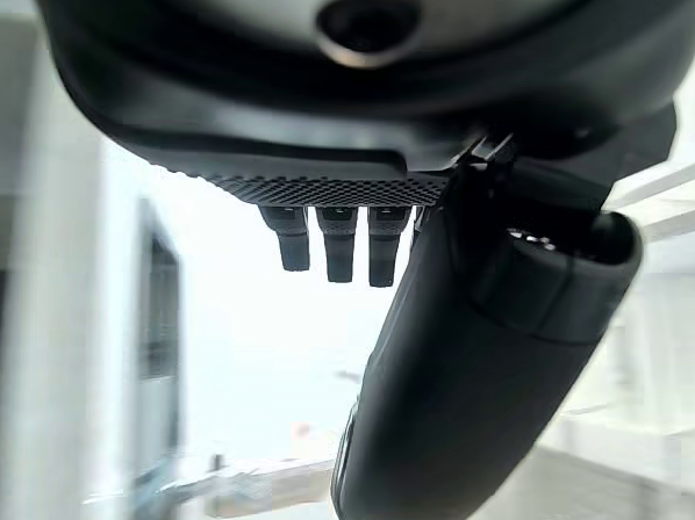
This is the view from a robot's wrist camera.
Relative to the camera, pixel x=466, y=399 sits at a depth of 7.0 cm.
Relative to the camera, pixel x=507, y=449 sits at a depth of 7.6 cm.
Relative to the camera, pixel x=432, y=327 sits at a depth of 6.6 cm.
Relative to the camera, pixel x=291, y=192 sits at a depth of 8.6 cm.
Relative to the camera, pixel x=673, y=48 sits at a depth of 4.3 cm.
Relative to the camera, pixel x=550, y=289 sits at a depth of 5.6 cm.
